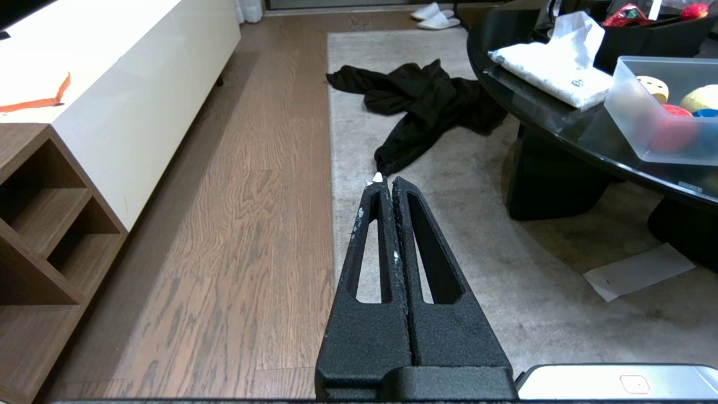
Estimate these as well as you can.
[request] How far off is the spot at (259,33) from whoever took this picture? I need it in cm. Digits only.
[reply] 185
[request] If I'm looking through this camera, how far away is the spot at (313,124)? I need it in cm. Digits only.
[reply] 129
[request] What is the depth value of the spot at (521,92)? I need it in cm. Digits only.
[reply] 63
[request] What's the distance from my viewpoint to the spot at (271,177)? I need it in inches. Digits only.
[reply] 43
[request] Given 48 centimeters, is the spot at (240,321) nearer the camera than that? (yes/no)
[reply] no
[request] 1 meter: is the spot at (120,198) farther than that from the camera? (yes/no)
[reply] no
